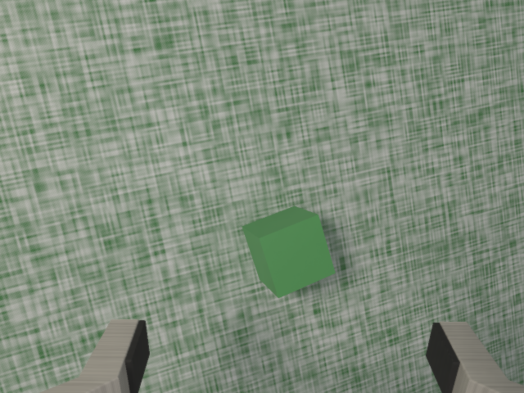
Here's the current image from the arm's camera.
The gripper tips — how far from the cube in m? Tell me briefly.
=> Approximately 0.060 m.
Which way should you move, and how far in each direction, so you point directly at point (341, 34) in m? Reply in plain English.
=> Needs 0.032 m right and 0.080 m up to point at point (341, 34).
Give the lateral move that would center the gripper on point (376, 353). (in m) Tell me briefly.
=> About 0.057 m right, I think.
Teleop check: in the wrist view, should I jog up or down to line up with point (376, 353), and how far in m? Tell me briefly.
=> Roughly 0.088 m down.
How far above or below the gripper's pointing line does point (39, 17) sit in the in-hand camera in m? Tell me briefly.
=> 0.091 m up.
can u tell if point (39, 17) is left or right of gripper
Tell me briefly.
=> Left, that's it.
